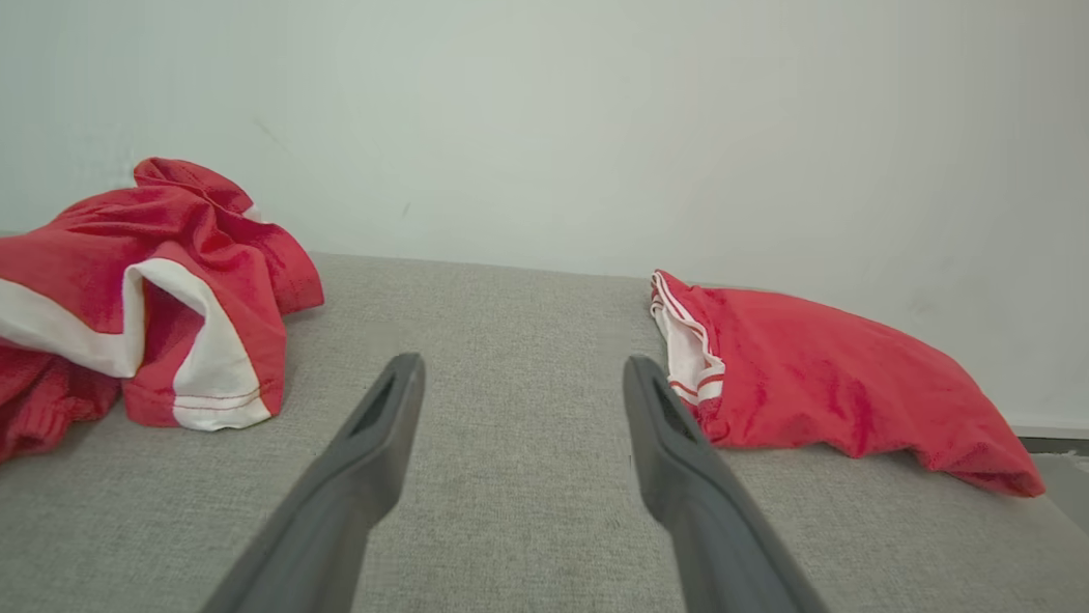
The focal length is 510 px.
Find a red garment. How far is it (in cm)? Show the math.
Location: (796, 377)
Edge pixels: (668, 354), (1003, 419)
Apparent span = sqrt((1003 - 668)^2 + (419 - 354)^2) = 341 px
Physical span: about 19.4 cm
Depth = focal length * physical span / apparent span = 510 * 19.4 / 341 = 29.0 cm
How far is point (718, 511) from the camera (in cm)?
7.0
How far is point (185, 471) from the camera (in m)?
0.22
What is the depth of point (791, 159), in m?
0.60
